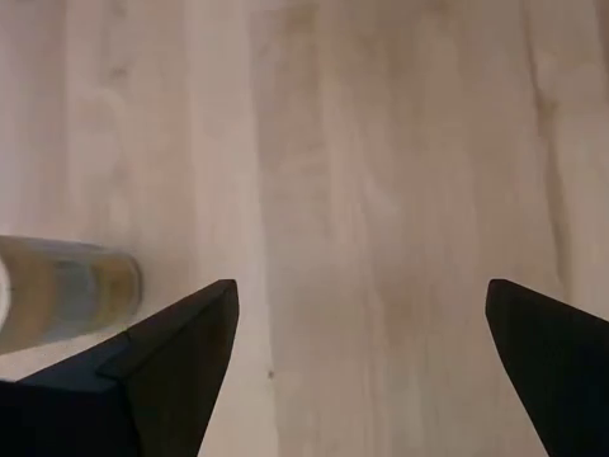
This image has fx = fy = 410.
When point (275, 194) and point (173, 333) are compared by camera distance, the farther is point (275, 194).
Point (307, 184) has a depth from the camera of 27.7 cm.
The distance from the camera to point (305, 352) comes out to 26.5 cm.
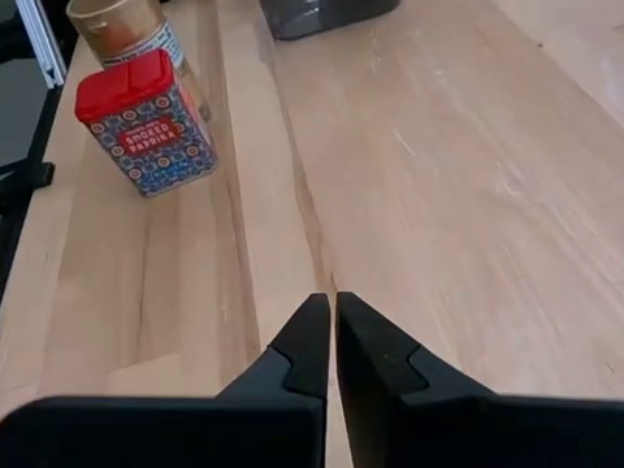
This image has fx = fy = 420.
When point (430, 385) and point (187, 251) are compared by camera distance, the farther is point (187, 251).
Point (449, 194) has a depth from the camera of 25.6 cm.
The distance from the camera to point (438, 297) comes out to 22.1 cm.
